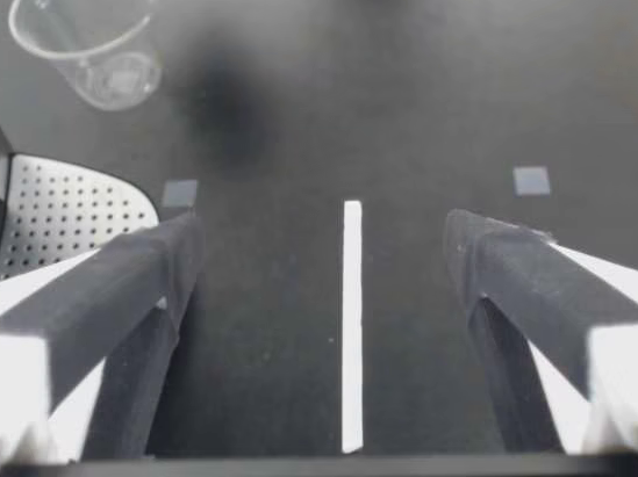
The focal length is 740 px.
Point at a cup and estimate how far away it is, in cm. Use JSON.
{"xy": [80, 17], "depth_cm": 49.4}
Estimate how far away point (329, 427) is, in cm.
36.5
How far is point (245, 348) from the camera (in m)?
0.391
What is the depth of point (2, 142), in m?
0.438
